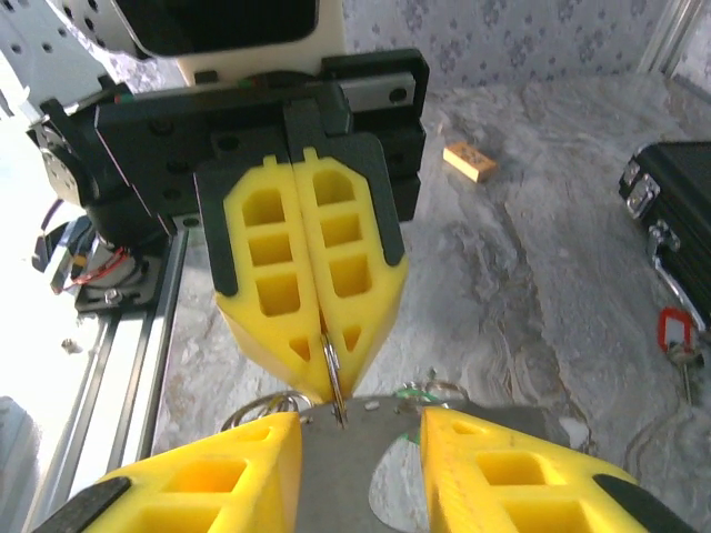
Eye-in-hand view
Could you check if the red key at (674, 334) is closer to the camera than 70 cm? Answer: yes
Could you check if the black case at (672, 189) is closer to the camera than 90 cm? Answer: yes
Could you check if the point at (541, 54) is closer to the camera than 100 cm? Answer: yes
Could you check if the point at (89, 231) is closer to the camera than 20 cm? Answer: no
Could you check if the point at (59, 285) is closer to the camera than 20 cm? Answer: no
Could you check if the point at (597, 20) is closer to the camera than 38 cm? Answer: no
